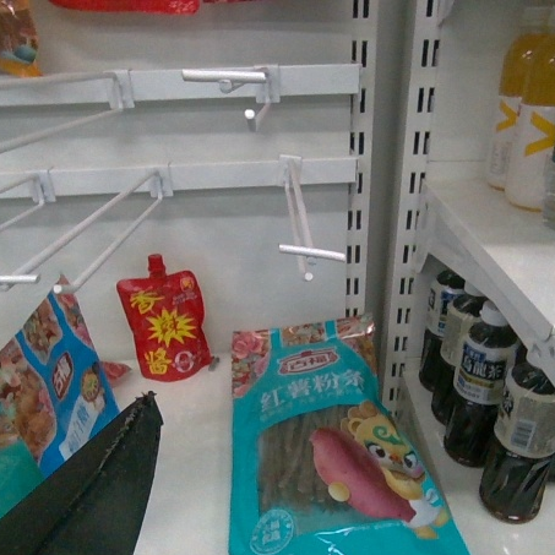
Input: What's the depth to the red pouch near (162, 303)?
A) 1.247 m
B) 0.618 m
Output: B
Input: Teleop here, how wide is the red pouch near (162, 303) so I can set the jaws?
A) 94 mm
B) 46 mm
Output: A
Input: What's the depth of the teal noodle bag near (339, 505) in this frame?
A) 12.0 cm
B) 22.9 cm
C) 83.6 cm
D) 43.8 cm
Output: D
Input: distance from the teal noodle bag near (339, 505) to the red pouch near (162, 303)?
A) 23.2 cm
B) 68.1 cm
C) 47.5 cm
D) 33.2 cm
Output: D
